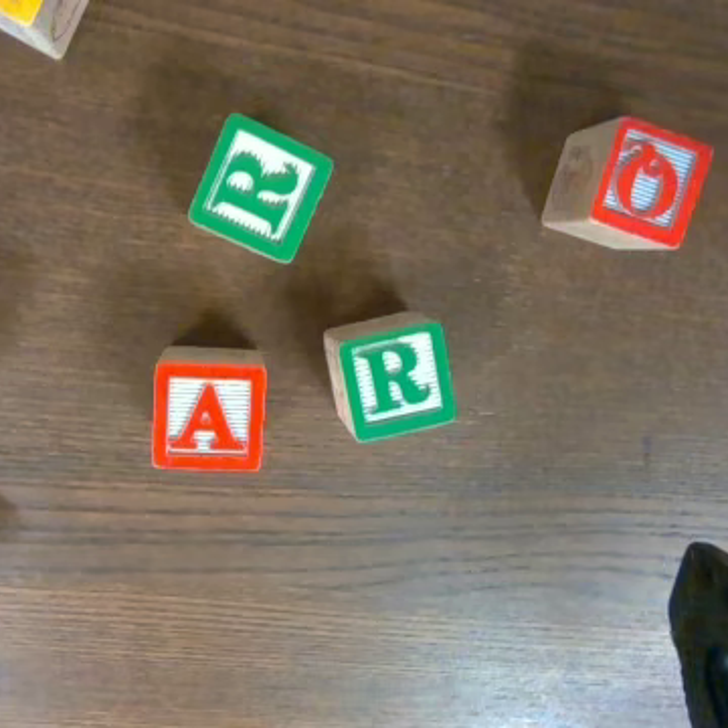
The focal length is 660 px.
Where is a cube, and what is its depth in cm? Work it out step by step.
Location: (633, 168)
Opposite edges: (561, 163), (695, 207)
Apparent size = sqrt((695 - 561)^2 + (207 - 163)^2) = 141 px
Real size: about 4.0 cm
Depth = focal length * real size / apparent size = 660 * 4.0 / 141 = 18.7 cm
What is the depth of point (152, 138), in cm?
19.5
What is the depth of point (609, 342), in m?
0.223
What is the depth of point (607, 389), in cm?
22.6
